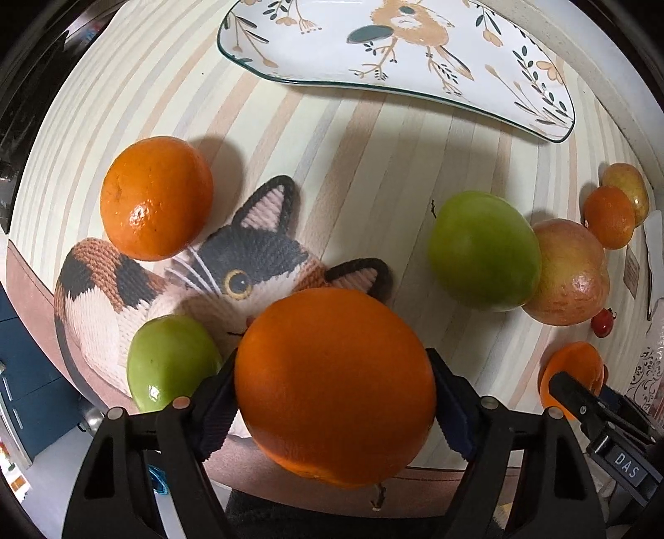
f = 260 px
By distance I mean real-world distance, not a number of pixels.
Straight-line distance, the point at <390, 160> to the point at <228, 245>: 9.8 cm.
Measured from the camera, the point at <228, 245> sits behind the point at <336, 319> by 4.4 cm.
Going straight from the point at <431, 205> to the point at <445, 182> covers 1.7 cm.
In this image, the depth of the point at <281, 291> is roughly 13.1 cm.
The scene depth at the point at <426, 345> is 13.3 cm.
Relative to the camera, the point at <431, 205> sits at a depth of 12.5 cm.
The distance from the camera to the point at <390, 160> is 12.3 cm.
